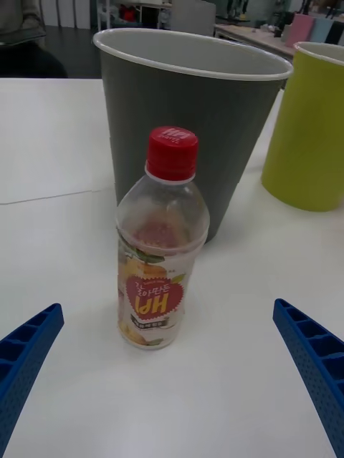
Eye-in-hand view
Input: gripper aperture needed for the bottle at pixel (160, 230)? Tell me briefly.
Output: The bottle at pixel (160, 230) measures 6.3 cm across.
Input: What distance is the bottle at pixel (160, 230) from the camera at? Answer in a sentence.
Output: The picture puts the bottle at pixel (160, 230) at a depth of 18.6 cm.
